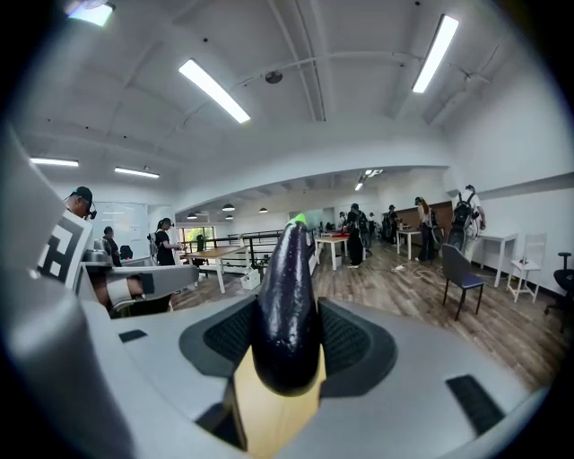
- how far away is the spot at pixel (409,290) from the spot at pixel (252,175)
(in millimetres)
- 3939 millimetres
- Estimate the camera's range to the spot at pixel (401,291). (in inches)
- Somewhere near 65.3 inches.
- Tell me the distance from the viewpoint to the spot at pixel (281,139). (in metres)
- It's roughly 2.852 metres from the lens.
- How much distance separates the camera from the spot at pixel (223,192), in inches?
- Estimated at 132.6 inches.
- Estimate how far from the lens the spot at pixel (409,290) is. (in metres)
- Depth: 1.640 metres.
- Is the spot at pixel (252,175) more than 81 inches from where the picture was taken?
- yep
